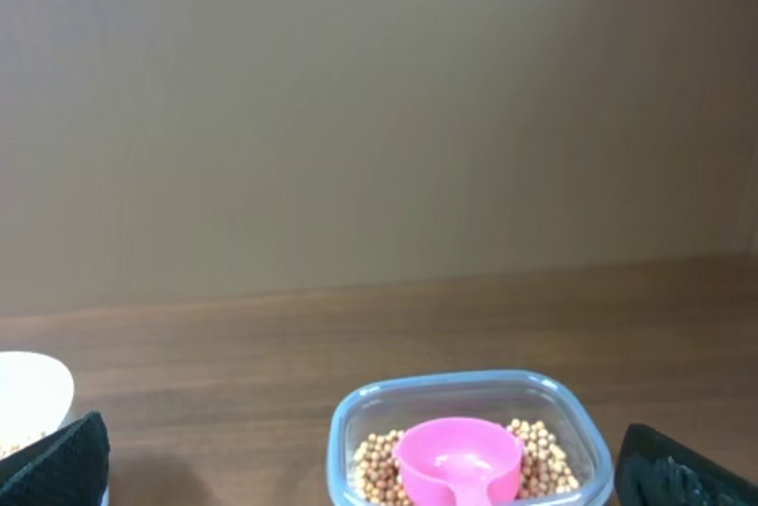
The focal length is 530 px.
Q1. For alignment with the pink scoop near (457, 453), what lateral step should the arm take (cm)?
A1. right: 6.0

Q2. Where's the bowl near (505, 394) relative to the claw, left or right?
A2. right

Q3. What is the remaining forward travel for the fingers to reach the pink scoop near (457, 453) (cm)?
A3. 18.9

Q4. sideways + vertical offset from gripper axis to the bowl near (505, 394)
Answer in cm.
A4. right: 9.6, down: 16.7

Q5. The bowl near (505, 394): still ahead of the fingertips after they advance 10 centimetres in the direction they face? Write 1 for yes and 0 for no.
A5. 1

